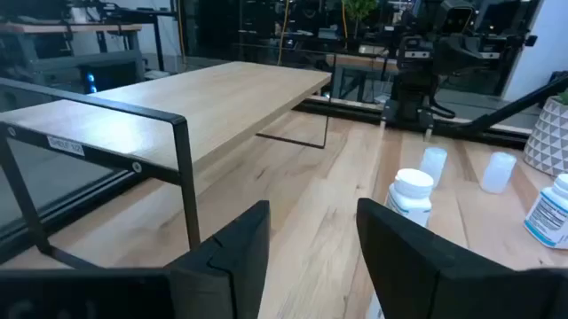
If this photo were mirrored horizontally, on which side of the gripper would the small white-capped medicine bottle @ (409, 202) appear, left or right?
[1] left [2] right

[1] left

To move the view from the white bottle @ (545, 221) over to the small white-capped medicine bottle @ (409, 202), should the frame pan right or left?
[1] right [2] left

[2] left

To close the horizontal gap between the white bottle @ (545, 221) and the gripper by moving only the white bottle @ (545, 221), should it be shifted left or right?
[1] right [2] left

[2] left

